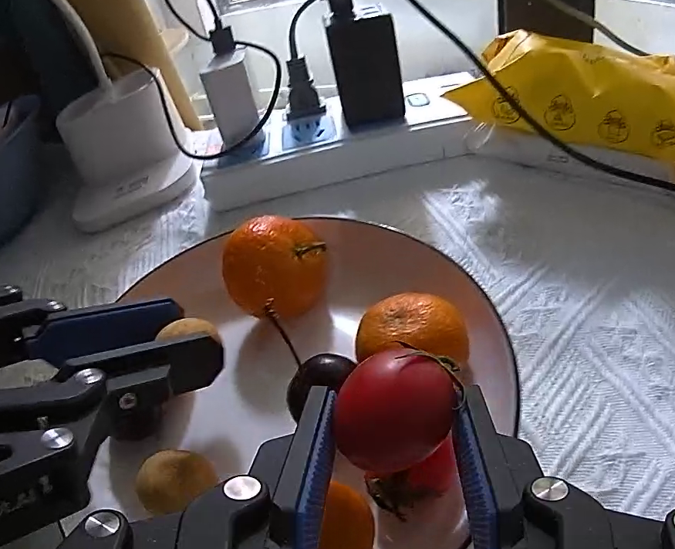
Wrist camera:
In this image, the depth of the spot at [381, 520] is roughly 0.129m.
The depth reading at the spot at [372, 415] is 0.107m.
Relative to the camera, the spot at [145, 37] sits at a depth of 0.318m.
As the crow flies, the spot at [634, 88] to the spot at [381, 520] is 0.218m.
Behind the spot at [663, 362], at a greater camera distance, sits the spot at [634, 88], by 0.033m.
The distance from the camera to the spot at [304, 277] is 0.189m.
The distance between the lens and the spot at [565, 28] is 0.271m.
